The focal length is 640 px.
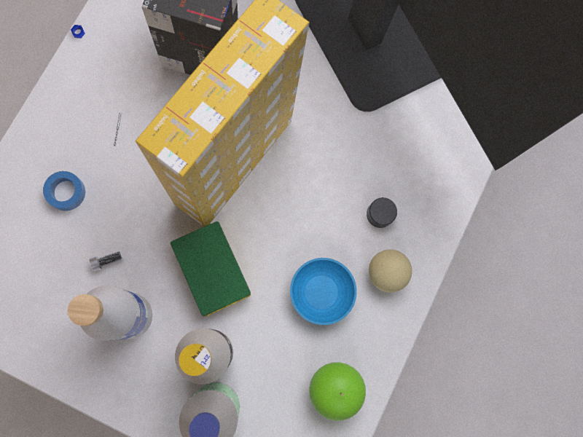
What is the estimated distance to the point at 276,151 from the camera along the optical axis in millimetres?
888

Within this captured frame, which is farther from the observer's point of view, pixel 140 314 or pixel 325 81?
pixel 325 81

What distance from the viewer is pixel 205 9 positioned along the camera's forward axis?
29.08 inches

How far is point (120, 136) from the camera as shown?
0.88 metres

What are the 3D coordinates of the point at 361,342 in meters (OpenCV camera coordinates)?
(0.094, 0.165, 0.849)

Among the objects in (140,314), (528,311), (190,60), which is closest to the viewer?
(140,314)

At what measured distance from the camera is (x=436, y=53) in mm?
778

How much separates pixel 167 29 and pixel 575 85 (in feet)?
1.53

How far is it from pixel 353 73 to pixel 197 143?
1.290 ft

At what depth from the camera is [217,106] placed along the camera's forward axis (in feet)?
1.93

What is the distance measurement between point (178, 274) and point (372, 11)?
42.9 cm

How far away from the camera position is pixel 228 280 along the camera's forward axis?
817 millimetres

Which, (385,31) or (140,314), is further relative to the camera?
(385,31)

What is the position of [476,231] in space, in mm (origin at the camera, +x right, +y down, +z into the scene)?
(454, 33, 1562)

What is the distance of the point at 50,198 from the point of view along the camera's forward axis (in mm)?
839

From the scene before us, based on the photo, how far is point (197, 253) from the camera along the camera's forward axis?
2.695ft

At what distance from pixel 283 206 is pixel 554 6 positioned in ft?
1.44
